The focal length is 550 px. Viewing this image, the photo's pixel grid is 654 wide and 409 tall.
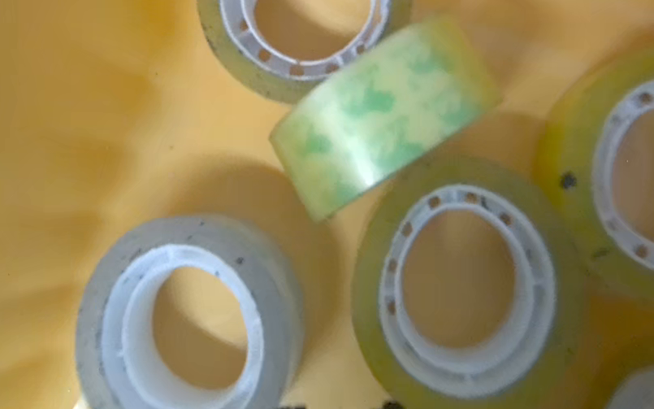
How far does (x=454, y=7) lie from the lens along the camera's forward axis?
0.119 metres

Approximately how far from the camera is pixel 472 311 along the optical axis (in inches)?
4.90

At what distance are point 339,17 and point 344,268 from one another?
53mm

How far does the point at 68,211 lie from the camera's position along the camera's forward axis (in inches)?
4.55

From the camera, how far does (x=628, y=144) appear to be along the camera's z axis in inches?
4.48

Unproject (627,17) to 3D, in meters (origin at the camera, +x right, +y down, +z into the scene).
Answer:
(0.066, -0.038, 0.114)

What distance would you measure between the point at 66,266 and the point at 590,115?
113mm

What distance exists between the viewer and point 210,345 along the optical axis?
0.132 metres

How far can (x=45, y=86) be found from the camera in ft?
0.317

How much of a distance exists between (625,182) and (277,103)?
0.078m

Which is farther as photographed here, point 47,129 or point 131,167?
point 131,167

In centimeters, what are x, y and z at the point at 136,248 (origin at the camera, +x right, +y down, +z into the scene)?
(-3.9, 0.8, 11.5)

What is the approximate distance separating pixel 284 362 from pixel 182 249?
0.097 feet

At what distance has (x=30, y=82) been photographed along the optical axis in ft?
0.307

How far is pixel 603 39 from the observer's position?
116mm

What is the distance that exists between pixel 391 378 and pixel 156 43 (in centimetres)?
8.4

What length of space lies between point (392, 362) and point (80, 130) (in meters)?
0.077

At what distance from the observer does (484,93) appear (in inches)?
3.92

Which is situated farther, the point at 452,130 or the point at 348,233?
the point at 348,233

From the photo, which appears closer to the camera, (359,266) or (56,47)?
(56,47)

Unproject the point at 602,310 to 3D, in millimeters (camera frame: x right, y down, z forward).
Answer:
(59, 20, 118)
